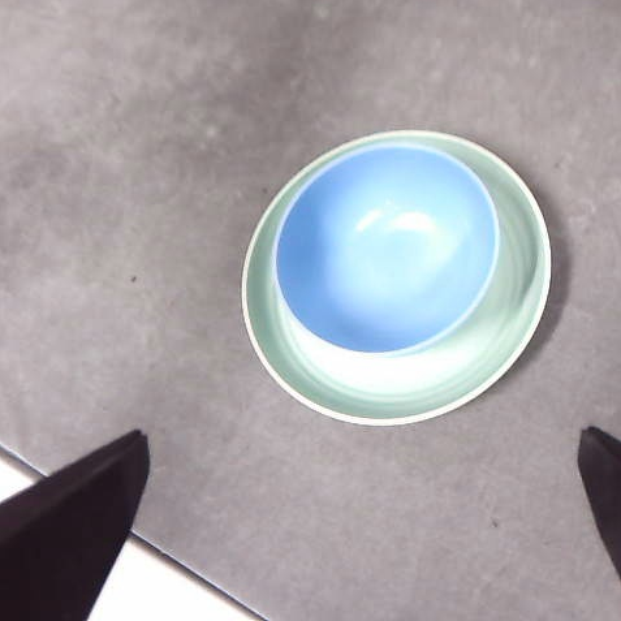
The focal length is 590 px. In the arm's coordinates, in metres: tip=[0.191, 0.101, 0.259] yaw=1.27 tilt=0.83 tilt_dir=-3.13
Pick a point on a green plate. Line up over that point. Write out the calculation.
Green plate: at (366, 388)
Going straight down, the gripper lands at: (494, 520)
Gap right in the picture: about -0.074 m
Gap up in the picture: about 0.079 m
Picture right, in the arm's axes = (cos(yaw), sin(yaw)) = (cos(1.27), sin(1.27)) = (0.296, 0.955)
Picture up, in the arm's axes = (-sin(yaw), cos(yaw)) = (-0.955, 0.296)
Move = gap right * picture right + gap up * picture up = -0.074 * (0.296, 0.955) + 0.079 * (-0.955, 0.296) = (-0.097, -0.047) m
Target = tip + move = (0.191, 0.101) + (-0.097, -0.047) = (0.094, 0.054) m
Distance to move = sqrt((-0.097)^2 + (-0.047)^2) = 0.108 m
Lined up to begin with (within 0.02 m)? 0.108 >= 0.02, so no
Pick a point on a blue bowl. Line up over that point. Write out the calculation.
Blue bowl: at (388, 248)
Going straight down, the gripper lands at: (494, 520)
Gap right in the picture: about -0.057 m
Gap up in the picture: about 0.176 m
Picture right, in the arm's axes = (cos(yaw), sin(yaw)) = (cos(1.27), sin(1.27)) = (0.296, 0.955)
Picture up, in the arm's axes = (-sin(yaw), cos(yaw)) = (-0.955, 0.296)
Move = gap right * picture right + gap up * picture up = -0.057 * (0.296, 0.955) + 0.176 * (-0.955, 0.296) = (-0.185, -0.002) m
Target = tip + move = (0.191, 0.101) + (-0.185, -0.002) = (0.006, 0.099) m
Distance to move = sqrt((-0.185)^2 + (-0.002)^2) = 0.185 m
Lined up to begin with (within 0.02 m)? 0.185 >= 0.02, so no
